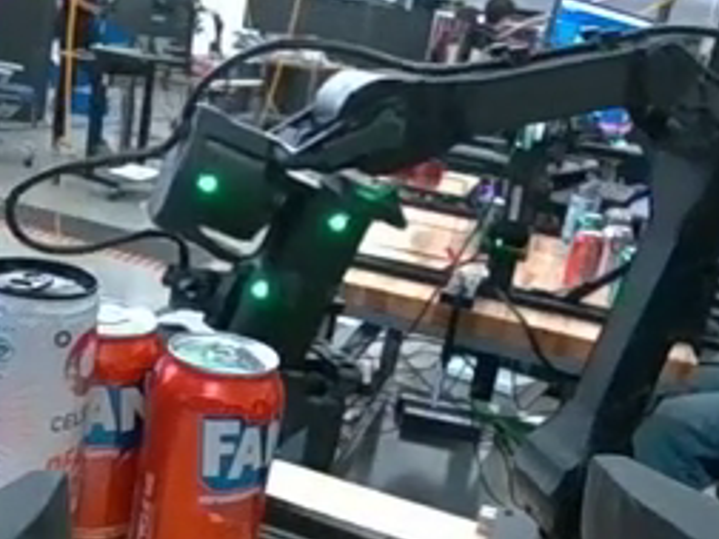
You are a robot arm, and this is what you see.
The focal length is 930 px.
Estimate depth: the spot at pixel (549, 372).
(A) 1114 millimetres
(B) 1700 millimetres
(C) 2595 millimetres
B
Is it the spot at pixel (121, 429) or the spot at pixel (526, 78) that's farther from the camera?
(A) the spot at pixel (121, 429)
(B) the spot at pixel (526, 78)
B
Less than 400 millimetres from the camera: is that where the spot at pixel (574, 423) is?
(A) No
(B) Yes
A
